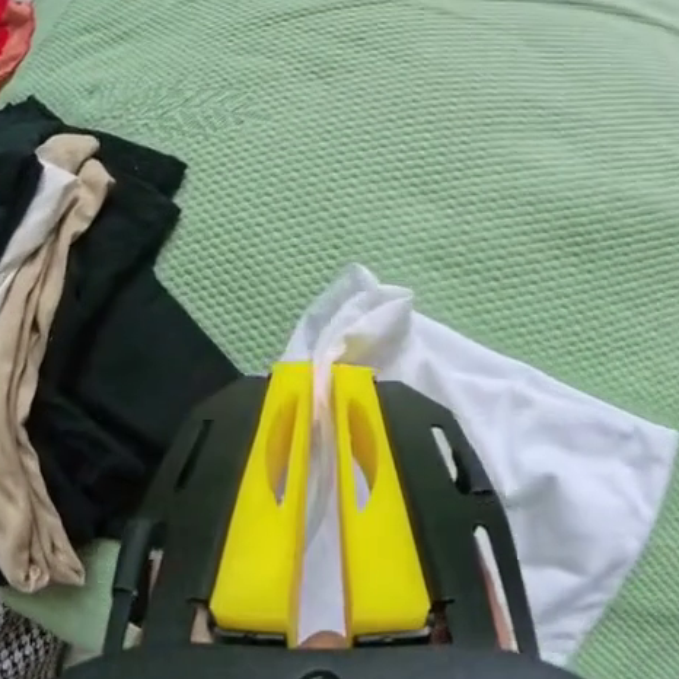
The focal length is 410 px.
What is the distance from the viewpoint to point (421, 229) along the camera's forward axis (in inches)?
10.10

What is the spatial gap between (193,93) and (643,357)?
38.9cm

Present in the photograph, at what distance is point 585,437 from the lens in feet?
0.756

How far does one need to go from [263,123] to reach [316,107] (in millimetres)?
40

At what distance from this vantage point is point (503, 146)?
0.258 meters

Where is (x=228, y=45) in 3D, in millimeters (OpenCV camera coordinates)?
(-91, -247, 286)

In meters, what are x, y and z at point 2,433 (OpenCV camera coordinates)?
(-0.214, 0.054, 0.199)

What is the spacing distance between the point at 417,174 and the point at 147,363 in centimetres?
21.8

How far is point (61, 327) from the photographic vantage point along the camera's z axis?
23.0cm

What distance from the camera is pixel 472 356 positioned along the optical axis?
0.774ft

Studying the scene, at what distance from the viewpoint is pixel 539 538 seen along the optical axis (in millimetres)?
225

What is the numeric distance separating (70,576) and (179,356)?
0.648 ft

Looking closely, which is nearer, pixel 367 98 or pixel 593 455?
pixel 593 455

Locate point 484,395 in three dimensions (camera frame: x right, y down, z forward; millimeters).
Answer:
(87, 32, 231)

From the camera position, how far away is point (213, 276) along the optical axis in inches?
10.33

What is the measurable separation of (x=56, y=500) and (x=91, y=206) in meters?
0.206

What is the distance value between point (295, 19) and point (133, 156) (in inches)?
6.86

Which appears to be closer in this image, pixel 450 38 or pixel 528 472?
pixel 528 472

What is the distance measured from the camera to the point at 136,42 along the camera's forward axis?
303mm

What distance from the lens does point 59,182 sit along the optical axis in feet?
0.719
